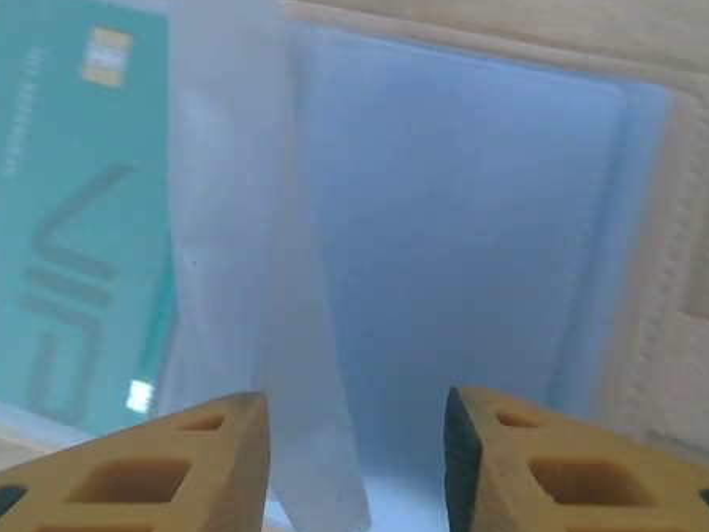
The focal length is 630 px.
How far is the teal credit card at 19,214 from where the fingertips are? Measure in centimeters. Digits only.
8.7
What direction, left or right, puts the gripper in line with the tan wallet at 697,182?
right
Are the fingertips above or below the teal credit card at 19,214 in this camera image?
below
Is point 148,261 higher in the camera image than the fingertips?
yes
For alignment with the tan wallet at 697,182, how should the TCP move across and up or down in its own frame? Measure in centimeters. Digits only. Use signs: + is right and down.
5.7, -2.6
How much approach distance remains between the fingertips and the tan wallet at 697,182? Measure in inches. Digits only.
1.1
